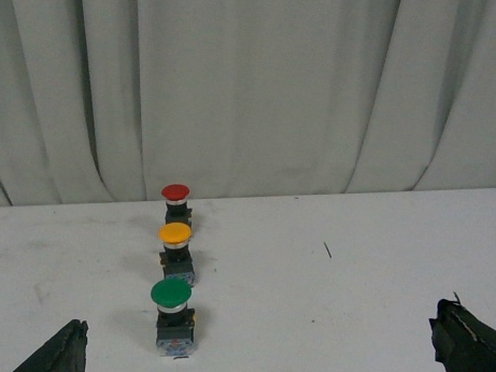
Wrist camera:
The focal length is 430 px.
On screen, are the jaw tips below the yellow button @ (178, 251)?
Yes.
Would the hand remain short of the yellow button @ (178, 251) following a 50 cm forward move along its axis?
no
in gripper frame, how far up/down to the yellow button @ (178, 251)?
It's 20.4 cm down.
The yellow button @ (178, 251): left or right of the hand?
Pretty sure it's left.
